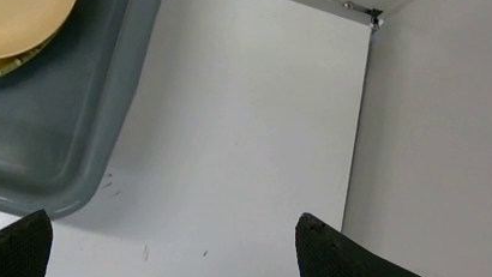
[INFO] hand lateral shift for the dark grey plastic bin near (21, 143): 18.3 cm to the left
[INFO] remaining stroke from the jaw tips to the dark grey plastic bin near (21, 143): 26.6 cm
